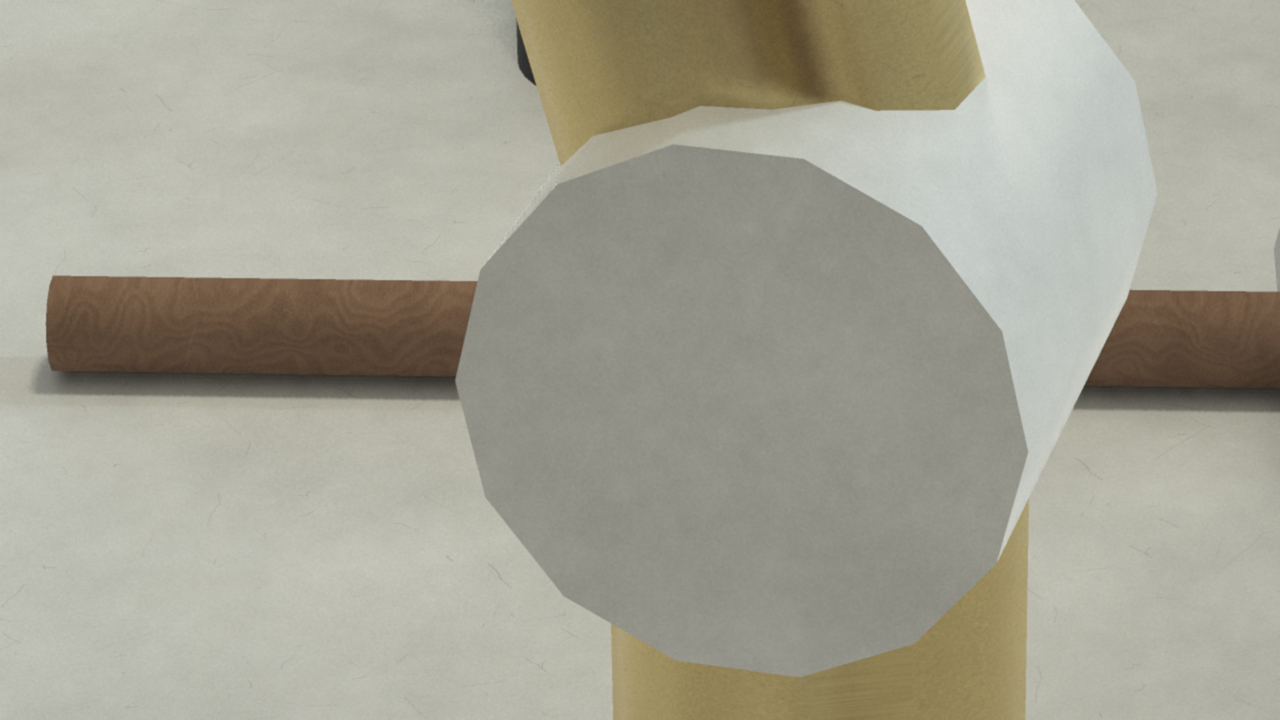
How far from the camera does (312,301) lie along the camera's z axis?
4.605 ft

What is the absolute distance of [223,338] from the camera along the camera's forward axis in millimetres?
1404

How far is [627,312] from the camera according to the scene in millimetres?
994

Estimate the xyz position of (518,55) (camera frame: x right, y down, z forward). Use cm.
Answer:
(-3.5, -8.8, 159.7)

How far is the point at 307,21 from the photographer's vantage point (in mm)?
1632

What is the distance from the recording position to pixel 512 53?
63.29 inches

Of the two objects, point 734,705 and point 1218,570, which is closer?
point 734,705

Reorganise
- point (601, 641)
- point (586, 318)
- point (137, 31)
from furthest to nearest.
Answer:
point (137, 31) → point (601, 641) → point (586, 318)

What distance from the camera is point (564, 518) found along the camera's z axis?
3.334 ft

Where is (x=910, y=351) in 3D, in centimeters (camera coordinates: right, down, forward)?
(4.8, -0.2, 98.1)

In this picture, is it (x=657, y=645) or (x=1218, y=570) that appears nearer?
(x=657, y=645)

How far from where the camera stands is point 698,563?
1.012 meters

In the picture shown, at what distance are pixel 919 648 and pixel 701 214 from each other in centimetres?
10.7

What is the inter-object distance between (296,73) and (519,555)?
1.004ft

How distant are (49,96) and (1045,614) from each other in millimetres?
413

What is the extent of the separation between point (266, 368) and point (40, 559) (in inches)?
4.07

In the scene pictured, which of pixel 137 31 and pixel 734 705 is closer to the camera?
pixel 734 705

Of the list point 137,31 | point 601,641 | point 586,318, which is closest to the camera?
point 586,318

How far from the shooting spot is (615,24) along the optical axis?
3.250 feet

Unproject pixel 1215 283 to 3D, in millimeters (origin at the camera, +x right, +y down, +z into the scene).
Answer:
(152, -20, 1460)

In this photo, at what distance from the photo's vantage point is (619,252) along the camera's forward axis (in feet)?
3.245

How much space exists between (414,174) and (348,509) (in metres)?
0.200
